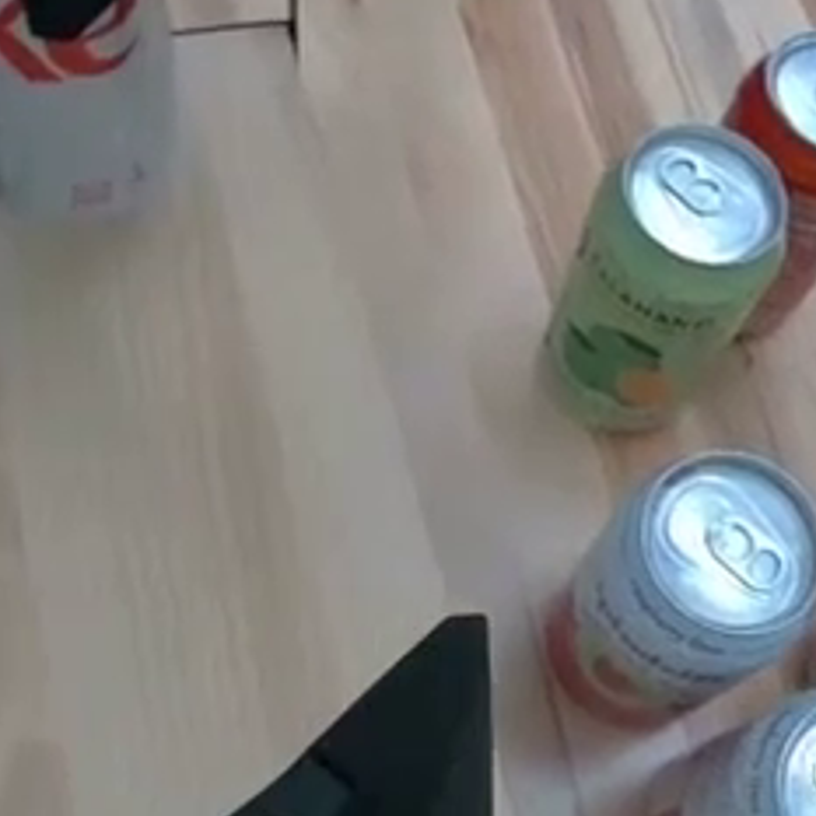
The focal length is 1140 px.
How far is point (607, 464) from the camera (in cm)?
45.6
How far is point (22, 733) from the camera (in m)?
0.332
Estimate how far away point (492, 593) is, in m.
0.426
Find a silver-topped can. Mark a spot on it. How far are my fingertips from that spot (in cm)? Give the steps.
Where the fingertips would meet: pixel (677, 670), depth ≈ 10.9 cm
Silver-topped can: pixel (681, 611), depth ≈ 31.2 cm
Ahead = object depth - fingertip depth = 31.2 - 10.9 = 20.3 cm
Right of the fingertips ≈ 2.1 cm
Down from the fingertips ≈ 1.8 cm
Straight-line distance = √(ahead² + right² + down²) = √(20.3² + 2.1² + 1.8²) = 20.5 cm
